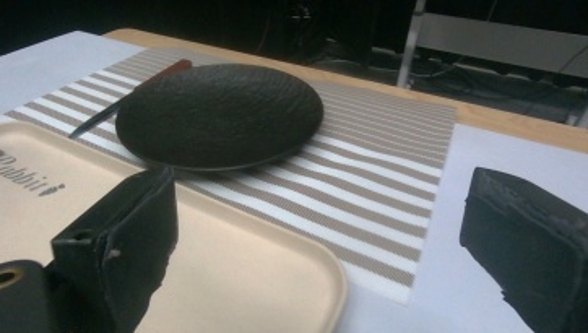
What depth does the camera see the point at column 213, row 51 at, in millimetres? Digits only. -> 585
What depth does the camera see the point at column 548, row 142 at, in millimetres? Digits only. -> 405
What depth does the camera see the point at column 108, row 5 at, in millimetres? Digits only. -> 1233
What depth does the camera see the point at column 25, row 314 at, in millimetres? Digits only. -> 49
